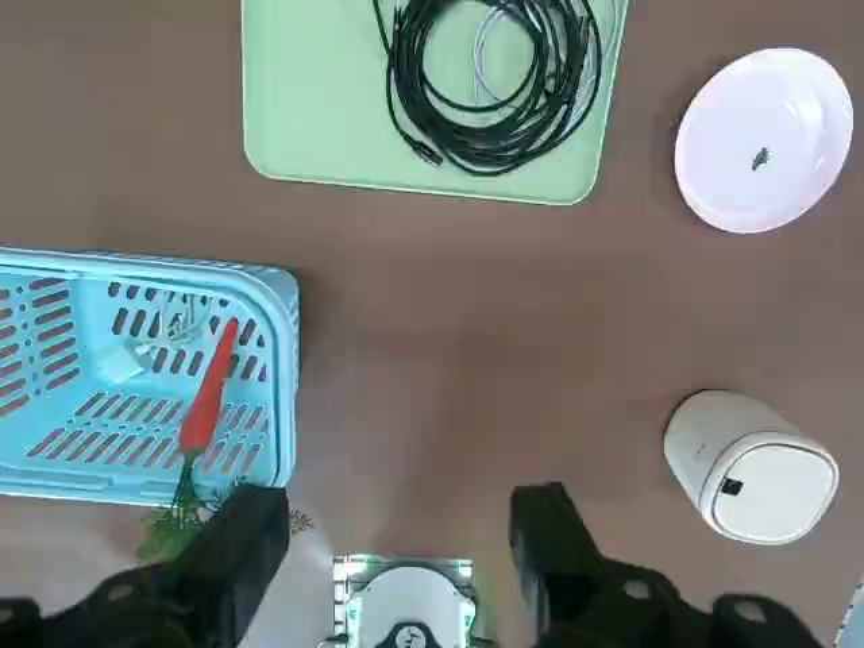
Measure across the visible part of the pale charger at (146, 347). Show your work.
Physical span ≈ 14.6 cm
Edges: (108, 382), (195, 303)
Span in pixels = √((195 − 108)² + (382 − 303)²) = 118 px
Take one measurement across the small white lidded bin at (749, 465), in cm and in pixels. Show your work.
Physical span ≈ 13.9 cm
Edges: (707, 521), (781, 418)
Span in pixels = √((781 − 707)² + (521 − 418)²) = 127 px
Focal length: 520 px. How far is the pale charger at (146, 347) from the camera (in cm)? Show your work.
Depth = focal length × physical span ÷ span in pixels = 520 × 14.6 ÷ 118 = 64.3 cm
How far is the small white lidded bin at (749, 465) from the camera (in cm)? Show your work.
Depth = focal length × physical span ÷ span in pixels = 520 × 13.9 ÷ 127 = 56.9 cm
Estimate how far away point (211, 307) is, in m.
0.618
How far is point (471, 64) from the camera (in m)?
0.532
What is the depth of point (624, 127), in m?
0.553
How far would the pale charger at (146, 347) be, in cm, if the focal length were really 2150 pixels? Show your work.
Depth = focal length × physical span ÷ span in pixels = 2150 × 14.6 ÷ 118 = 266.0 cm
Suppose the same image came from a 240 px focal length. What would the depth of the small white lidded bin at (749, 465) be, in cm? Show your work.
Depth = focal length × physical span ÷ span in pixels = 240 × 13.9 ÷ 127 = 26.3 cm
